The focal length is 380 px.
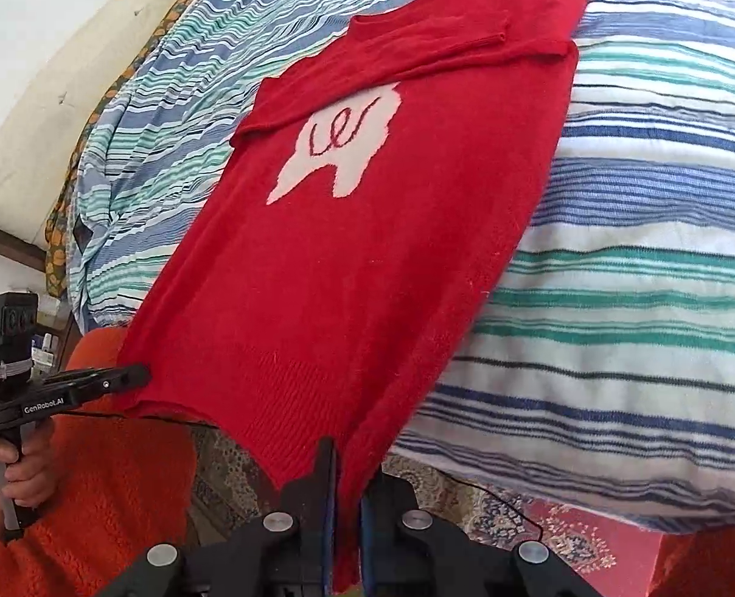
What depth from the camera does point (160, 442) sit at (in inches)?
14.02

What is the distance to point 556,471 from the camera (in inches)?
4.97

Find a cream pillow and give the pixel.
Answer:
(64, 98)

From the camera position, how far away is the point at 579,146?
0.170m

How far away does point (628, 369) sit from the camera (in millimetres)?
114

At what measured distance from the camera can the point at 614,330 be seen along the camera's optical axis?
0.124 m

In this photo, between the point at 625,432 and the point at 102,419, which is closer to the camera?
the point at 625,432

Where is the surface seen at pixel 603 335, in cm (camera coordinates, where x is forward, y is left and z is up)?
(12.6, -9.3, -1.1)

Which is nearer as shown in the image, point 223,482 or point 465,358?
point 465,358

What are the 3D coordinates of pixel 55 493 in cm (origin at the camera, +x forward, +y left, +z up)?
(21.2, 27.7, -16.2)

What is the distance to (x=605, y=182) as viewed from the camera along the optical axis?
0.507ft

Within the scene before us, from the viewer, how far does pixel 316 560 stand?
0.064m

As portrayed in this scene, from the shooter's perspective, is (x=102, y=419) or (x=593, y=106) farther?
(x=102, y=419)

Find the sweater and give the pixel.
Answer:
(350,274)

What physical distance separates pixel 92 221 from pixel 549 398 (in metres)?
0.949

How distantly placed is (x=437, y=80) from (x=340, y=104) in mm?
95

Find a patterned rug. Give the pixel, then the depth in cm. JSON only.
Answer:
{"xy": [569, 536], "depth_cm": 43.4}

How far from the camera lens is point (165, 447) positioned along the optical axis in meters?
0.357

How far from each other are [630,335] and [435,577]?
116 mm
